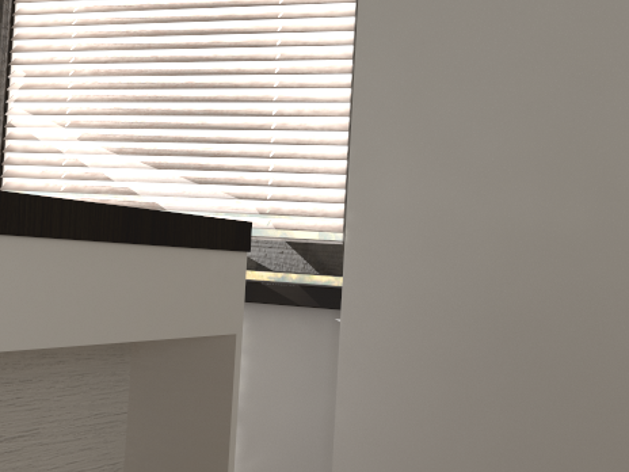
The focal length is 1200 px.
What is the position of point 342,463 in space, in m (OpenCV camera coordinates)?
(0.06, 0.48, 2.57)

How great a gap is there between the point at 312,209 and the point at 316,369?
0.43 metres

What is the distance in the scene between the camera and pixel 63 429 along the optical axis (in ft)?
6.42

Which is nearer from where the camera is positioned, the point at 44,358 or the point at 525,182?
the point at 44,358

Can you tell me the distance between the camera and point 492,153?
2.48m

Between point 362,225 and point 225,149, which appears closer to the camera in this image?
point 362,225

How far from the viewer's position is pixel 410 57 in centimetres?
255

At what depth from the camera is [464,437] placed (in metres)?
2.48

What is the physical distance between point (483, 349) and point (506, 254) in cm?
20

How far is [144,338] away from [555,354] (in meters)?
0.97

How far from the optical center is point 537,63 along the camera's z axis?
8.04 feet

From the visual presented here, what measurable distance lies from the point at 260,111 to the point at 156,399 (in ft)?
3.52

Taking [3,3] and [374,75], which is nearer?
[374,75]

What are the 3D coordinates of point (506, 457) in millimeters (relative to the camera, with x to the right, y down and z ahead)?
(377, 437, 2445)

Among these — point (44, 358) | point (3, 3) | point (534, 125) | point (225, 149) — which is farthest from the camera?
point (3, 3)

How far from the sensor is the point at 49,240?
5.02 feet

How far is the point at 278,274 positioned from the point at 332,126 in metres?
10.1

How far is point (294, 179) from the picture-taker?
2.98 m

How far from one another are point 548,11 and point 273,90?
1057 centimetres

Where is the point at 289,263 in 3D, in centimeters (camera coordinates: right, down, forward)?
(-6, 7, 292)

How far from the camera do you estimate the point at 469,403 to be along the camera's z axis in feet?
8.12

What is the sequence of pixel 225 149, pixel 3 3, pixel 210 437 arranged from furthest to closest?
pixel 3 3, pixel 225 149, pixel 210 437

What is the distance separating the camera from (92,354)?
203cm
